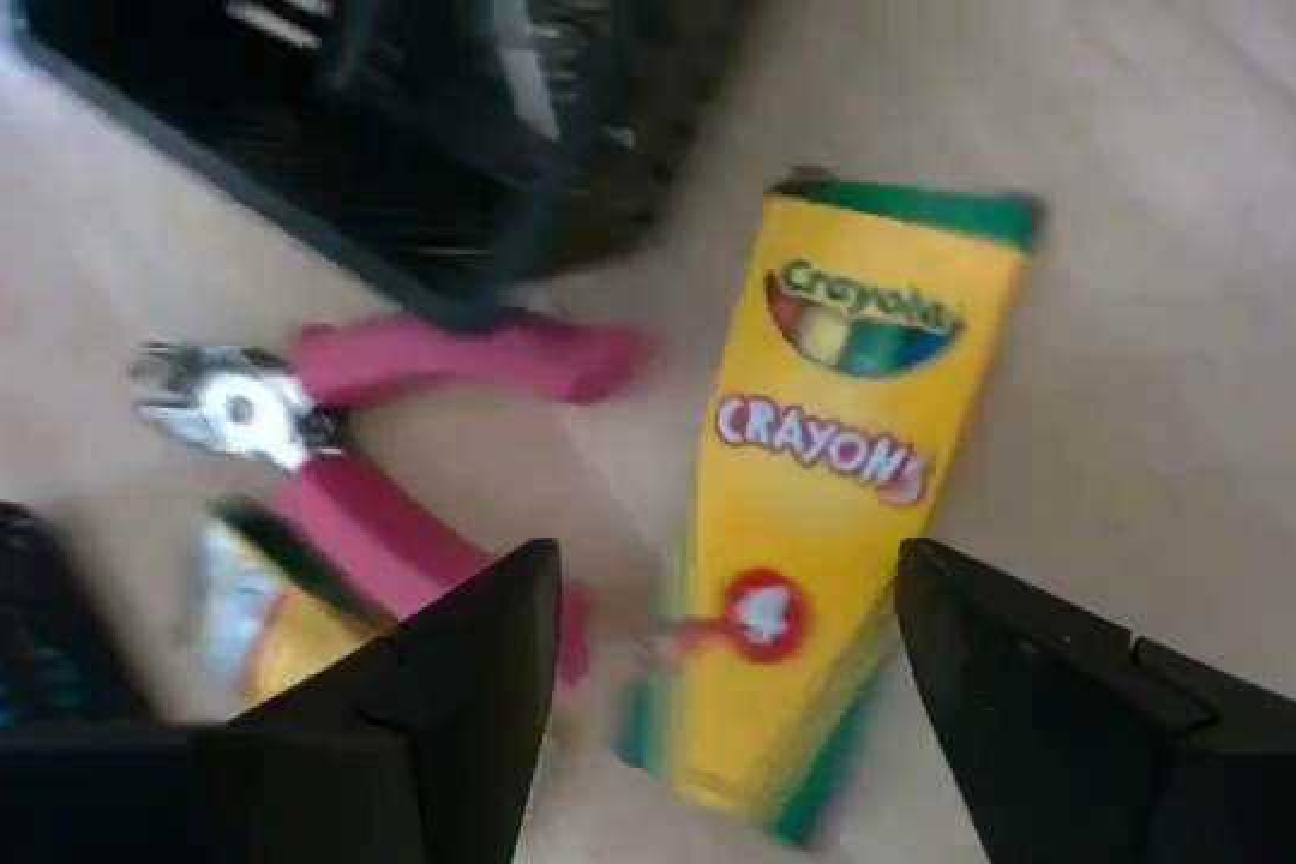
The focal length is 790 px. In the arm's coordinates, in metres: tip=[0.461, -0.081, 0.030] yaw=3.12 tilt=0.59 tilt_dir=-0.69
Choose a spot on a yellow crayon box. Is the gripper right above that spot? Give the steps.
Yellow crayon box: at (841, 507)
Going straight down, the gripper lands at: (776, 549)
Error right in the image ≈ 0.010 m
Error up in the image ≈ 0.007 m
Image right, in the arm's axes = (cos(yaw), sin(yaw)) = (cos(3.12), sin(3.12)) = (-1.000, 0.022)
Image up, in the arm's axes = (-sin(yaw), cos(yaw)) = (-0.022, -1.000)
Move = error right · image right + error up · image up = 0.010 · (-1.000, 0.022) + 0.007 · (-0.022, -1.000) = (-0.010, -0.007) m
Target = tip + move = (0.461, -0.081) + (-0.010, -0.007) = (0.451, -0.088) m
Length of the move = √((-0.010)² + (-0.007)²) = 0.012 m
Lined up (within 0.02 m)? 0.012 < 0.02, so yes
